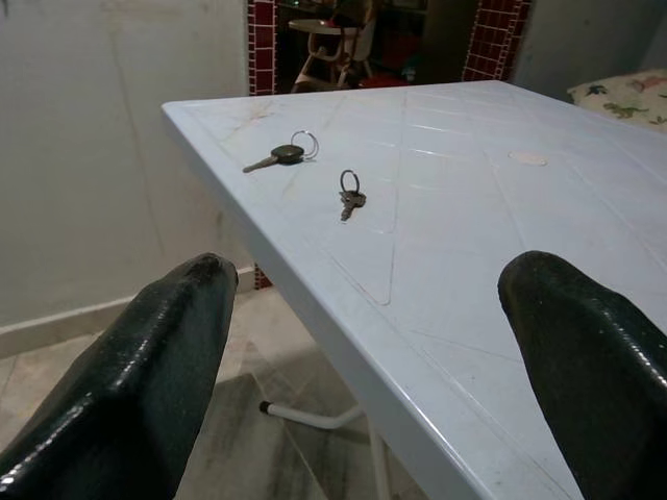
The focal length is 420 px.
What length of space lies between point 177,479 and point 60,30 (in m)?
1.034

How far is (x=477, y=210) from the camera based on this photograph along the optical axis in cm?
40.6

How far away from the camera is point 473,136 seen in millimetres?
607

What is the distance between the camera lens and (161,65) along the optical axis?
37.06 inches

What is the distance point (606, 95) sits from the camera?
1.287 m

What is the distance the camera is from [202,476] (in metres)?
0.872

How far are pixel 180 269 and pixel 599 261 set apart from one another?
36.0 centimetres

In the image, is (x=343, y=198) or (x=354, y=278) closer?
(x=354, y=278)

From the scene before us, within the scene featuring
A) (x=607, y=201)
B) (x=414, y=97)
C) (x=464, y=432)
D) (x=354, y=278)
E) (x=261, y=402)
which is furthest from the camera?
(x=261, y=402)

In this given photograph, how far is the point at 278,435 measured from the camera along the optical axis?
953mm

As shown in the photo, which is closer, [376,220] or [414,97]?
[376,220]

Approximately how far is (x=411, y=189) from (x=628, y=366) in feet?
1.257

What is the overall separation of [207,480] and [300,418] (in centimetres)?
22.3

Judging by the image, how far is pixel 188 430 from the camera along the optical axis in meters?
0.075

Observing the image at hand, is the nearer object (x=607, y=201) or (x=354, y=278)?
(x=354, y=278)

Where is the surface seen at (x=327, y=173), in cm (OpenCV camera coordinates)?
(-0.6, -7.5, 45.5)

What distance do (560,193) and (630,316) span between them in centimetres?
44.4

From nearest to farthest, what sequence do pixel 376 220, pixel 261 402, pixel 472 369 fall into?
pixel 472 369
pixel 376 220
pixel 261 402

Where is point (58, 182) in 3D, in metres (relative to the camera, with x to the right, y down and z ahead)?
(-0.618, -0.135, 0.949)

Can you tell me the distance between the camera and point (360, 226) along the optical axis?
1.198ft

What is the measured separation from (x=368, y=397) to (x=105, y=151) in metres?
0.956

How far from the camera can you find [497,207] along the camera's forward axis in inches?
16.40

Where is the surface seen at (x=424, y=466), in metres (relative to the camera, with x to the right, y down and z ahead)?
(0.044, 0.108, 0.204)
